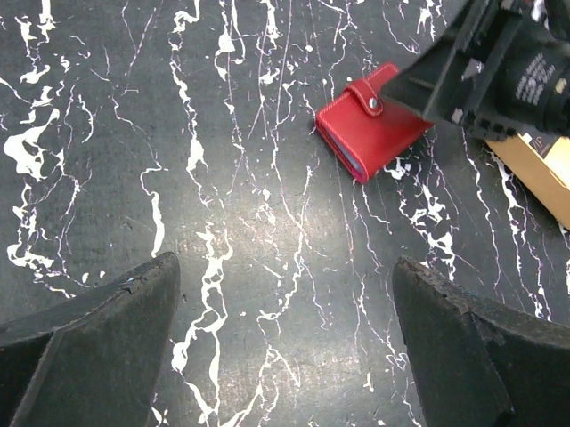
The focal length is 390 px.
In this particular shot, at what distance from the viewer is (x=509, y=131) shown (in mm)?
318

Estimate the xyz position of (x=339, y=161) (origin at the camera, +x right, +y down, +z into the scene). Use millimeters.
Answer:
(51, -48, 357)

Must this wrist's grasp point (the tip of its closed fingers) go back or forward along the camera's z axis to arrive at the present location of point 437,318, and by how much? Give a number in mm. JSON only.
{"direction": "back", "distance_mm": 46}

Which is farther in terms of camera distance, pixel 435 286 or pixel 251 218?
pixel 251 218

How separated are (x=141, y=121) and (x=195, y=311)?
16.1 centimetres

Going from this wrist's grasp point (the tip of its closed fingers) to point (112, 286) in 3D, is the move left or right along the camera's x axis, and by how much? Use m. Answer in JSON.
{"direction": "left", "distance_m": 0.049}

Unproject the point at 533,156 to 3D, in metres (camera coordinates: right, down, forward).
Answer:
(0.241, -0.056, 0.366)

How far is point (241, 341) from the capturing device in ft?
1.004

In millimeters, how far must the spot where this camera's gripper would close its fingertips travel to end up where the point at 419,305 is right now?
53

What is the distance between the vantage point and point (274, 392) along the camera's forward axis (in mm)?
305

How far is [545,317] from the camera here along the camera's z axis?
38.6 centimetres

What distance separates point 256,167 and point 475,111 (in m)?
0.176

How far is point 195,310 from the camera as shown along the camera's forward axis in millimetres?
301

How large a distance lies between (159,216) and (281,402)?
17.8 centimetres

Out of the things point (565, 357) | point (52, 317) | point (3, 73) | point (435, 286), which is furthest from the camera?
point (3, 73)

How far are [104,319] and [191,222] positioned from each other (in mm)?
226

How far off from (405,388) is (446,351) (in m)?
0.272

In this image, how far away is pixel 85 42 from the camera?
318mm

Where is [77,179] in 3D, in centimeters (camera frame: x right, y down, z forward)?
(-16.0, -2.6, 29.7)

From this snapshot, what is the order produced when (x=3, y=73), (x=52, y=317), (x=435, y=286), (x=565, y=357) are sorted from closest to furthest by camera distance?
1. (x=565, y=357)
2. (x=52, y=317)
3. (x=435, y=286)
4. (x=3, y=73)

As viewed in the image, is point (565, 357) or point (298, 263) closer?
point (565, 357)

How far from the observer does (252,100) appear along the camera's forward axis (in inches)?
13.63

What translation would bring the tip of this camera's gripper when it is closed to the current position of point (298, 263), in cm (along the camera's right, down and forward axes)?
(1.2, 2.4, 18.0)

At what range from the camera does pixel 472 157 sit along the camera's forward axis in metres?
0.398

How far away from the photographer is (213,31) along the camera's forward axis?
349 millimetres

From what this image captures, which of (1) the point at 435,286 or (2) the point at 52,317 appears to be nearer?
(2) the point at 52,317

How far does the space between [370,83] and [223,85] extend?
134 millimetres
